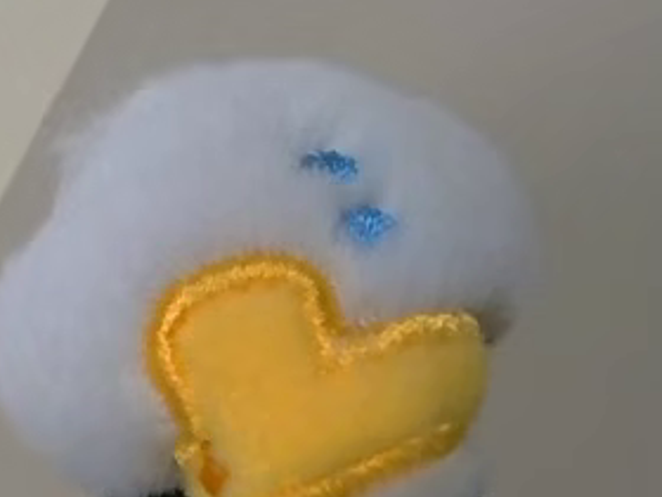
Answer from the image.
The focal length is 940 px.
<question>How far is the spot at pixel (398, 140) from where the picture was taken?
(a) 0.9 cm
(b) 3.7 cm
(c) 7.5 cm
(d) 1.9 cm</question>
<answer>c</answer>
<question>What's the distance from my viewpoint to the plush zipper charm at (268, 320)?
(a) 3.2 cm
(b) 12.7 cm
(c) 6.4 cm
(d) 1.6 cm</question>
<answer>c</answer>
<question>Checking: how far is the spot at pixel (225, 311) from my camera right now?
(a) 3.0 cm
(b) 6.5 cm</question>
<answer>b</answer>
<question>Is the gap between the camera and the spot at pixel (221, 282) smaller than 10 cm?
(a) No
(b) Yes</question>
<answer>b</answer>
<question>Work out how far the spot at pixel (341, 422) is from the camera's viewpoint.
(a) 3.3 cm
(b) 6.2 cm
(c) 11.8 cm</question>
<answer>b</answer>
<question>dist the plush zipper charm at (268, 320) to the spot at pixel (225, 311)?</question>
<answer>0.3 cm</answer>
